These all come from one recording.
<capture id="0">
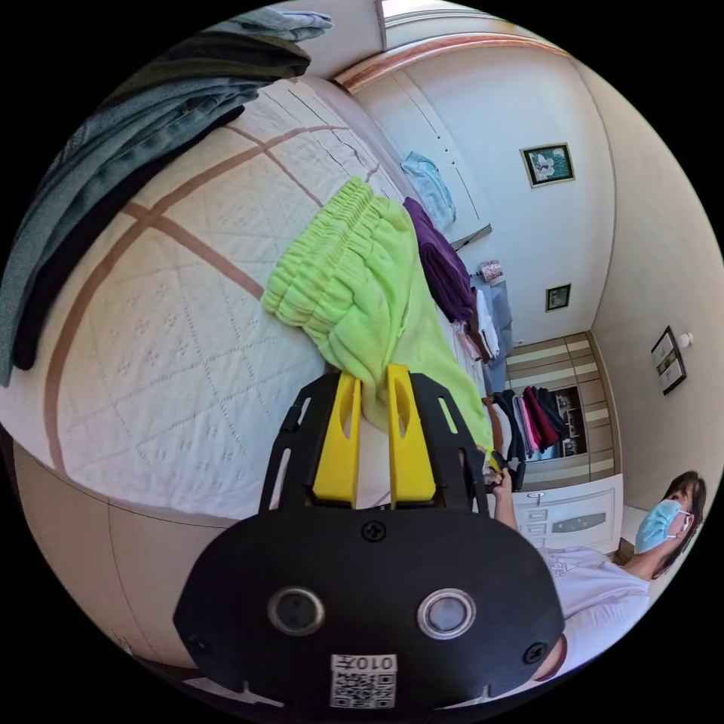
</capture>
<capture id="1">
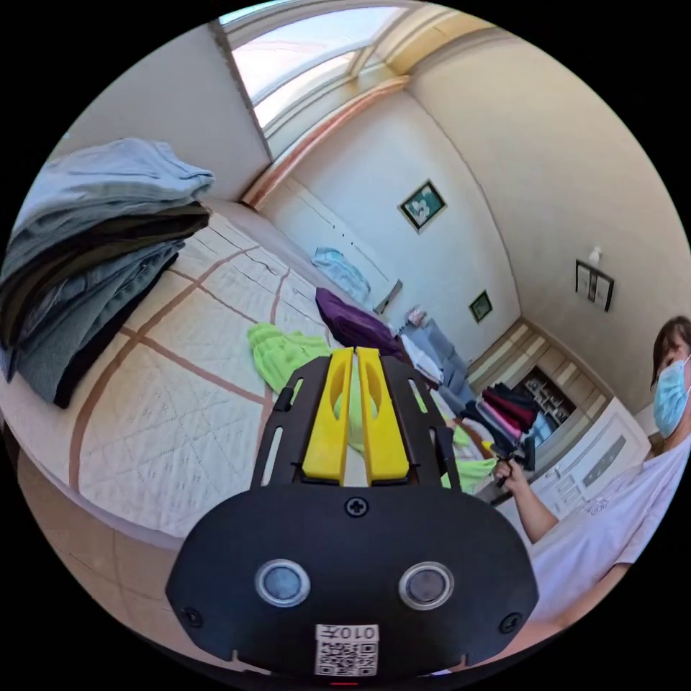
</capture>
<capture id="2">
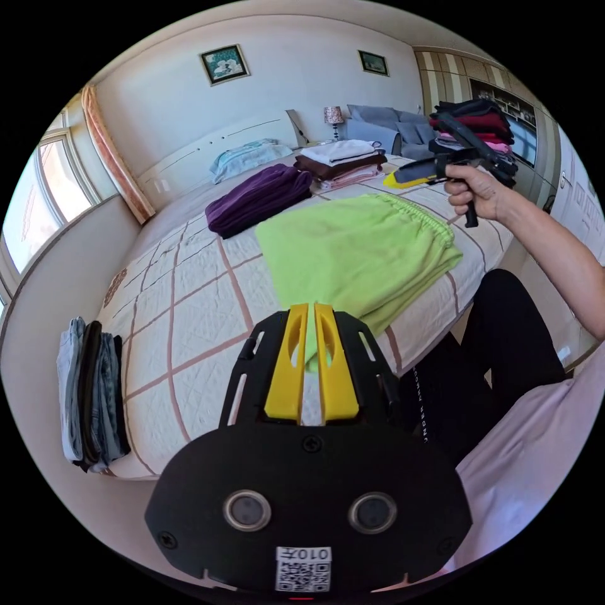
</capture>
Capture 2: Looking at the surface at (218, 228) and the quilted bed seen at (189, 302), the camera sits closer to the quilted bed seen at (189, 302).
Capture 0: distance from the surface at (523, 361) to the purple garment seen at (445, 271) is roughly 187.6in
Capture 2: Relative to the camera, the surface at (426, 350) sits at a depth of 11.9in.
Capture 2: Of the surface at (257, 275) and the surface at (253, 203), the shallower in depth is the surface at (257, 275).
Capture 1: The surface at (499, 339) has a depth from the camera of 162.9in.
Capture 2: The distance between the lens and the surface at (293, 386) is 2.8in.
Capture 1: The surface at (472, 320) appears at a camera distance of 141.2in.
